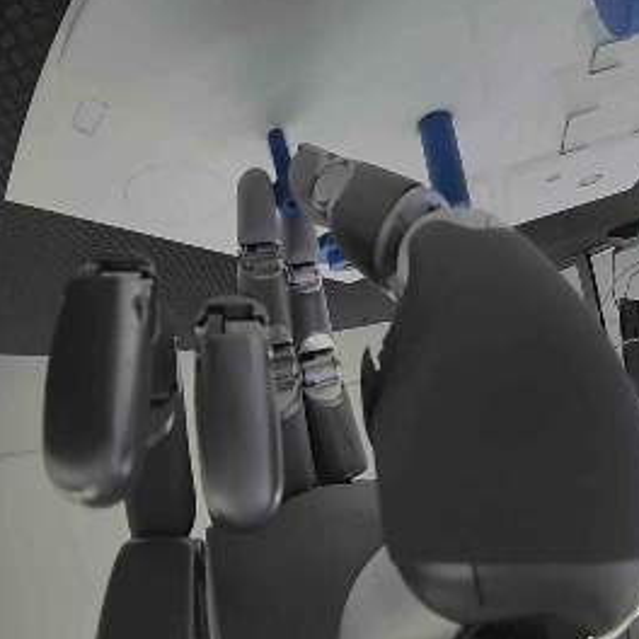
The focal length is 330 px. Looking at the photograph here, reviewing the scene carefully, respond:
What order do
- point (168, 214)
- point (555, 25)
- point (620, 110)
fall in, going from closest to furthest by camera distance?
point (555, 25), point (620, 110), point (168, 214)

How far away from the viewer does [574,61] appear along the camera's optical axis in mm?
97

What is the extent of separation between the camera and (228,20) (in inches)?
3.40

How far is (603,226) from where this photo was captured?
43.5 centimetres

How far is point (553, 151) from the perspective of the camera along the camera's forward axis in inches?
6.55

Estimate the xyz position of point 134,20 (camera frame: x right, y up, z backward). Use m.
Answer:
(-0.062, 0.073, -0.078)

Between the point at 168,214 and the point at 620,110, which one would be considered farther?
the point at 168,214

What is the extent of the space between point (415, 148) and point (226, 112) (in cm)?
10.3

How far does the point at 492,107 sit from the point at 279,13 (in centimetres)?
11.2

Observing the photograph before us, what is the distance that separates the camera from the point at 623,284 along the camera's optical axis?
0.91 metres

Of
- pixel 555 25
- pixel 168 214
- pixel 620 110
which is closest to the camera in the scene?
pixel 555 25

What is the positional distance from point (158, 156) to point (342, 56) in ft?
0.32

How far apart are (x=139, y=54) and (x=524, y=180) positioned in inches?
9.89

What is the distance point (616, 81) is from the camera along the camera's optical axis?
3.58 inches

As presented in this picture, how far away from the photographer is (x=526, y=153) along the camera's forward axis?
0.17 meters

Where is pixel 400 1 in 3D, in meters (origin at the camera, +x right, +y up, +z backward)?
(0.024, 0.084, -0.084)

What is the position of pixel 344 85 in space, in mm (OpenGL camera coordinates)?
(8, 77, -120)

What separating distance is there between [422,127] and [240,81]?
0.270 feet

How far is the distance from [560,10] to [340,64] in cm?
8.9

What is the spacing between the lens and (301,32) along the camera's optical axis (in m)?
0.10

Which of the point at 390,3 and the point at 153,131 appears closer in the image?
the point at 390,3

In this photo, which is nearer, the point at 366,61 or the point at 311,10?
the point at 311,10

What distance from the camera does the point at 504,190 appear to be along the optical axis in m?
0.22
